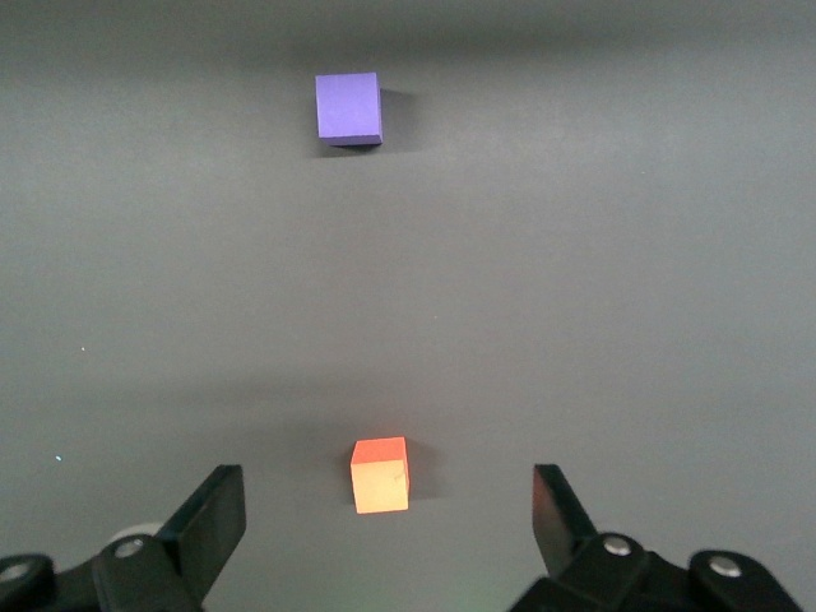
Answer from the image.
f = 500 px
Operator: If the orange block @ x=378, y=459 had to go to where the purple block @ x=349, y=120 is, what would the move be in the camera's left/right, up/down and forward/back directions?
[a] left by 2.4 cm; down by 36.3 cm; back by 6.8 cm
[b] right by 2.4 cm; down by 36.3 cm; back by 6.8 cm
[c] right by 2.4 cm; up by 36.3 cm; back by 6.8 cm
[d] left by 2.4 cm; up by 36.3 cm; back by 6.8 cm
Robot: d
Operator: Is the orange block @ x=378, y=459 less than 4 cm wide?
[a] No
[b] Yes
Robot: a
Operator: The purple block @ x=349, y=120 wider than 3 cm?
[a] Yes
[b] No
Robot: a
